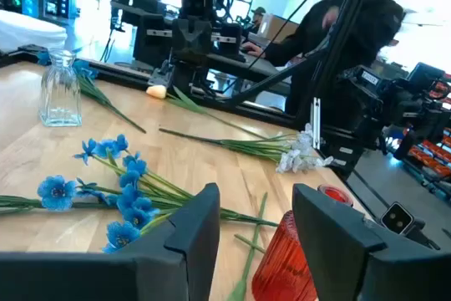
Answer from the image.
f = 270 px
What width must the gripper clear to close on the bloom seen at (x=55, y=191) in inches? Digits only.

1.4

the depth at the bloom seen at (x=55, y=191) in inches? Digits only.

10.6

